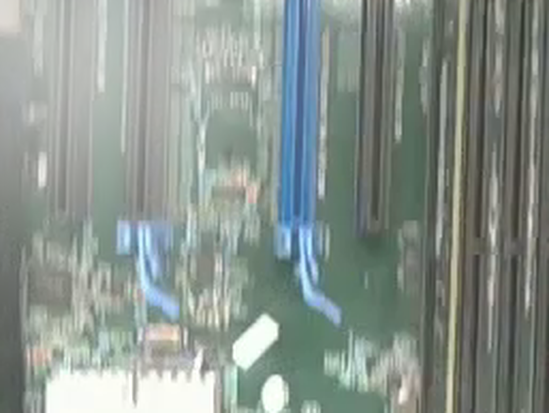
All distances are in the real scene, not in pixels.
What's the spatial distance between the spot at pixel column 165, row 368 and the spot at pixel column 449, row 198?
around 9.1 cm

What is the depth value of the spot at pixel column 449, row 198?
around 22.6 cm

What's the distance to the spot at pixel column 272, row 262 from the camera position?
around 23.3 cm

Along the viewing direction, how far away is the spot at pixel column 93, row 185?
around 23.9 cm

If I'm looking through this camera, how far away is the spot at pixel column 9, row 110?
around 22.2 cm

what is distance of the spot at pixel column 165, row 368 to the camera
around 23.6 cm

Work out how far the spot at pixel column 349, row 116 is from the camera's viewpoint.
around 23.1 cm

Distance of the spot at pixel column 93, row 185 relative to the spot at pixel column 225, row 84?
around 4.5 cm

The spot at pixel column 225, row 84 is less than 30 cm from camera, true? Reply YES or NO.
YES

